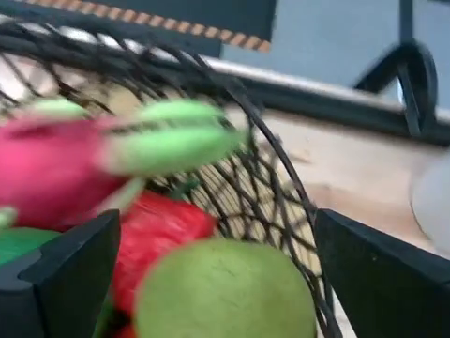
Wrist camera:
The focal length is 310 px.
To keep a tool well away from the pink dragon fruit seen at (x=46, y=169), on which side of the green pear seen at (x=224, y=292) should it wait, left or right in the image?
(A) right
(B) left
A
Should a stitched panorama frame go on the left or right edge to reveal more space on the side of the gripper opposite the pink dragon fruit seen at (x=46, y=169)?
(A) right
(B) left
A
